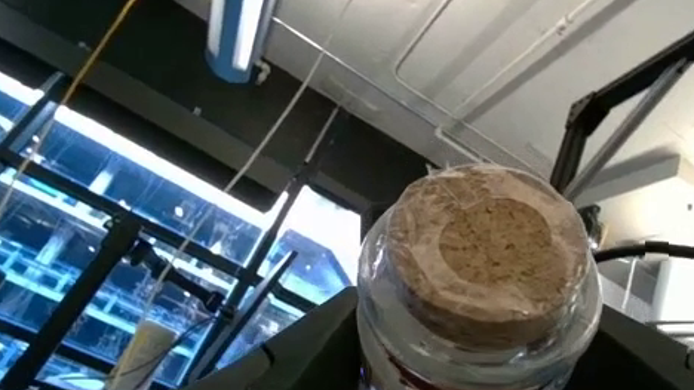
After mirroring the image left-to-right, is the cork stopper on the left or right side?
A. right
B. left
B
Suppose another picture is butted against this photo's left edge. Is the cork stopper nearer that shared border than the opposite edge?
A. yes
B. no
B
